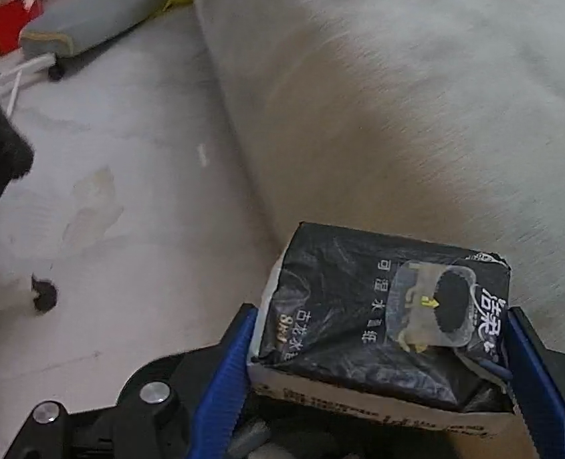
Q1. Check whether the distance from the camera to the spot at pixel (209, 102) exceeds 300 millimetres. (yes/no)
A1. Yes.

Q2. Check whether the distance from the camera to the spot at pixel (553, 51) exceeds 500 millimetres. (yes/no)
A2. No.

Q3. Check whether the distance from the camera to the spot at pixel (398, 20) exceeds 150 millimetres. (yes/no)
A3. Yes.

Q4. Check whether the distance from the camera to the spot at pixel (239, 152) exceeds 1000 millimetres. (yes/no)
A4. No.

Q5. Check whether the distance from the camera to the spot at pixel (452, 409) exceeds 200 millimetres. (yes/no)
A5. No.

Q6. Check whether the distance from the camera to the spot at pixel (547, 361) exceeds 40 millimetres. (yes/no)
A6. Yes.

